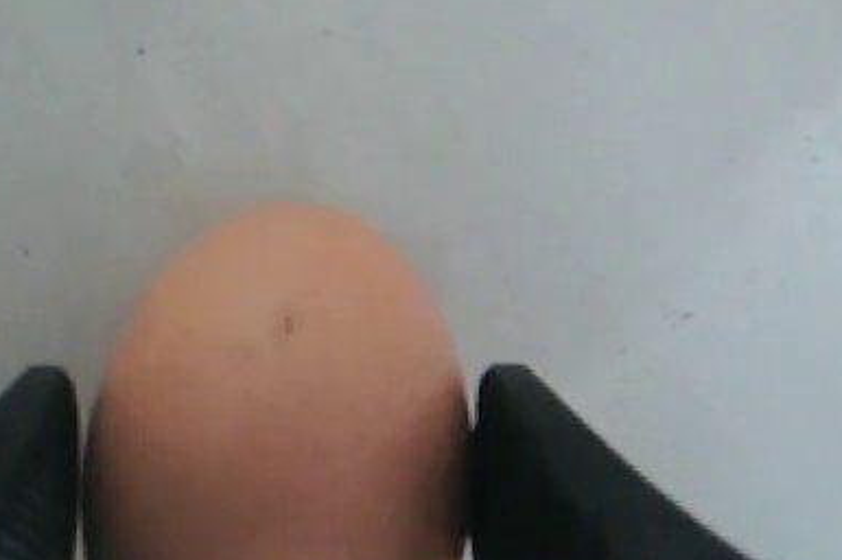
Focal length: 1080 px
How far is the brown egg at pixel (272, 464) from me, looking through this camera?
10.5 centimetres
